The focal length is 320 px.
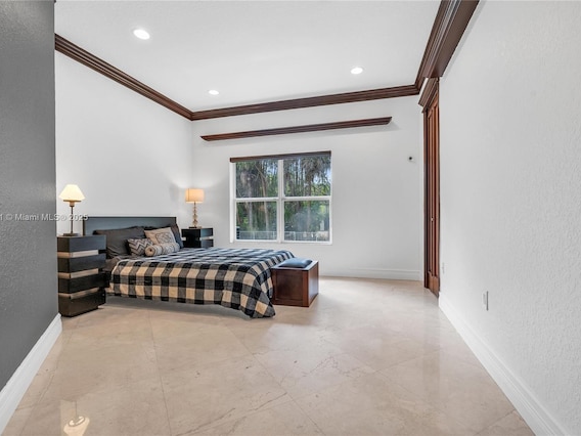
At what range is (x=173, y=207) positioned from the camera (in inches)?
210

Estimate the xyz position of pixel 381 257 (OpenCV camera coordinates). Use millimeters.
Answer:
(1355, 593, 4907)

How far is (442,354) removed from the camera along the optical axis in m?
2.24

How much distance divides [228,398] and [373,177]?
3946 millimetres

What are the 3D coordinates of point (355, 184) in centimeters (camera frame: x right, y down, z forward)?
(100, -51, 502)

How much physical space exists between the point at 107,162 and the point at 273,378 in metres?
3.51

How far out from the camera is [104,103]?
13.2 feet

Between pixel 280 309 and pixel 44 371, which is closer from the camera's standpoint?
pixel 44 371

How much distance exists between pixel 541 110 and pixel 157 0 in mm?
2942

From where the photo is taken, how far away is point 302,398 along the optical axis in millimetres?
1678

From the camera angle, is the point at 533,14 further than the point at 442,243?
No

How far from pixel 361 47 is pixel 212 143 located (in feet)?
10.2

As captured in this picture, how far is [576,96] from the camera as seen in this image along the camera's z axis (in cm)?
125

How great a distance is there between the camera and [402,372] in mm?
1962

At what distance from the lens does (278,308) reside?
3.33 metres

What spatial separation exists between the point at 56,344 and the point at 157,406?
1.29 m

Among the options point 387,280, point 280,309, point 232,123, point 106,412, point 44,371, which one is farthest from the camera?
point 232,123

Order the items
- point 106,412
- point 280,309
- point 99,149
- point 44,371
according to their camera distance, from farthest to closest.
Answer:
point 99,149 > point 280,309 > point 44,371 > point 106,412

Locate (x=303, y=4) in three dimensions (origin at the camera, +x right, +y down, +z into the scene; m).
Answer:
(0.11, -1.88, 2.87)

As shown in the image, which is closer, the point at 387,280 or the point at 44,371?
the point at 44,371

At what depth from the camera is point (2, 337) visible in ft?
5.00

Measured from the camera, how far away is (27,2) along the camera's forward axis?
199cm

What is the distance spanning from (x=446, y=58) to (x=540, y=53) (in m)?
1.79
